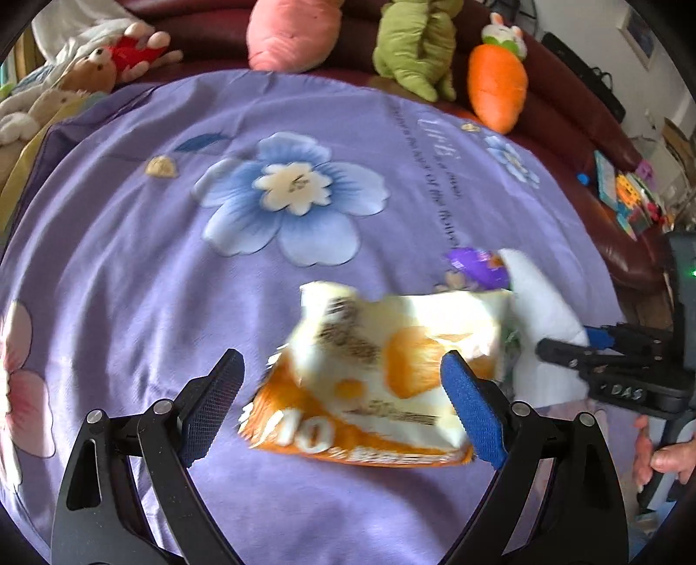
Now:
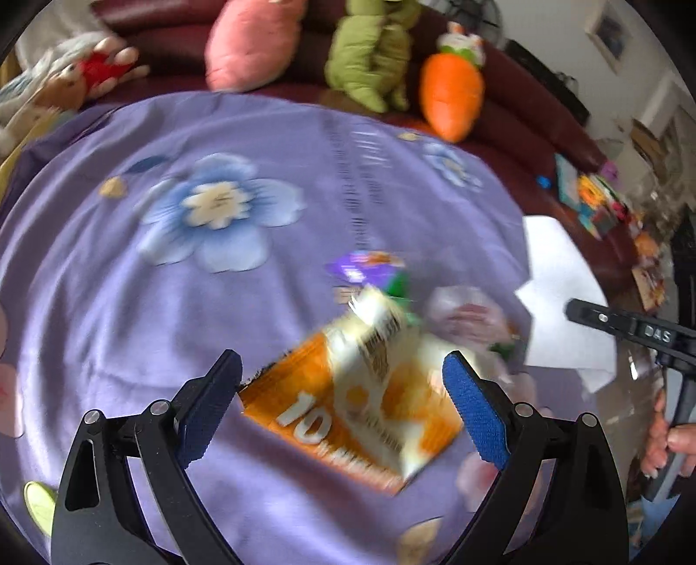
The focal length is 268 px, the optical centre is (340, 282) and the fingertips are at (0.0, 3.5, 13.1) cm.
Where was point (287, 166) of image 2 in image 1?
[361, 150]
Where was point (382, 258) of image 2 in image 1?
[498, 259]
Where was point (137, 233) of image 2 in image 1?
[197, 217]
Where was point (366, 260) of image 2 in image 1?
[487, 260]
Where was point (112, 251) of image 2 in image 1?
[165, 238]
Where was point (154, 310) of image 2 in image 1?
[228, 312]
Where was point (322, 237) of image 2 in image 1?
[413, 229]
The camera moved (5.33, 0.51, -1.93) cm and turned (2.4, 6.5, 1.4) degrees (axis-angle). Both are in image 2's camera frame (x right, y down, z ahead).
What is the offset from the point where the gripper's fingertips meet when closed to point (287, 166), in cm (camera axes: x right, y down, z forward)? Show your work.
Same point in image 1: (361, 150)
Lens distortion: too large to triangulate
Depth ~ 29.4 cm
Right of the camera ~ -6.2 cm
Down from the camera ~ -13.9 cm
From the fingertips = (right, down, depth) - fingertips = (-6.2, -13.9, 29.4) - (0.0, 3.5, 13.1) = (-6.2, -17.4, 16.3) cm
Would the fingertips close on that exact spot? no
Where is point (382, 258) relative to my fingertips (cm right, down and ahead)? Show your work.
Same point in image 1: (498, 259)
Lens distortion: too large to triangulate
Depth ~ 20.8 cm
Right of the camera = (x - centre x) * depth / focal length = (382 - 340) * 20.8 / 268 = 3.3 cm
Down from the camera = (y - centre y) * depth / focal length = (258 - 282) * 20.8 / 268 = -1.9 cm
From the fingertips = (right, down, depth) - fingertips = (3.3, -1.9, 20.8) - (0.0, 3.5, 13.1) = (3.3, -5.4, 7.7) cm
Would the fingertips close on that exact spot? no
